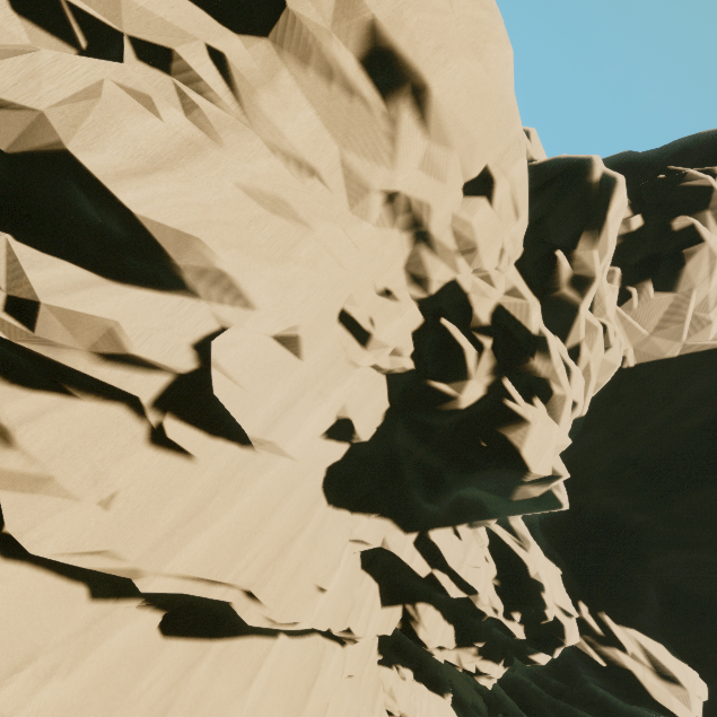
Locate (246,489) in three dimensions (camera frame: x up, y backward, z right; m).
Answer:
(-2.90, -7.97, -2.47)

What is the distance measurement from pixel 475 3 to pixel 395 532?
1404 cm

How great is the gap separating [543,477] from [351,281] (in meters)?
7.98

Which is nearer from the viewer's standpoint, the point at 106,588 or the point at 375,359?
the point at 106,588

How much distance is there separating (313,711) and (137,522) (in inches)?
307

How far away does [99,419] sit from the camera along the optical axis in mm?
6112

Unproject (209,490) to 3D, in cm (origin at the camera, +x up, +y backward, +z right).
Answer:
(-265, -723, -299)

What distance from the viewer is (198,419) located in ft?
22.7

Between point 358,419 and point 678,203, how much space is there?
60.1ft

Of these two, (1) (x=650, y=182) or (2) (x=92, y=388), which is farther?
(1) (x=650, y=182)

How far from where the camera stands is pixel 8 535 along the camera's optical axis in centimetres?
555

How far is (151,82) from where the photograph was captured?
16.1 ft

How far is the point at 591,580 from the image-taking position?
65.7ft

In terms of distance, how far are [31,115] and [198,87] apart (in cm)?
208

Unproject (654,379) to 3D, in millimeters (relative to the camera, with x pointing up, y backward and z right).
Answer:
(-1086, -18116, 14812)

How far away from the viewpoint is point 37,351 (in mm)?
5270

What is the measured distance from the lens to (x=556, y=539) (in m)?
21.2

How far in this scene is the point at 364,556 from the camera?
1266 cm

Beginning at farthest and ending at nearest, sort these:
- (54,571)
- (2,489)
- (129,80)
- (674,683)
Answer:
1. (674,683)
2. (54,571)
3. (2,489)
4. (129,80)

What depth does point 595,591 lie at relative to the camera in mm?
19634

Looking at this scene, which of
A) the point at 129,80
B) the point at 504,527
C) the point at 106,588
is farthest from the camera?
the point at 504,527

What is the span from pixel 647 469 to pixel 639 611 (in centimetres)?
759
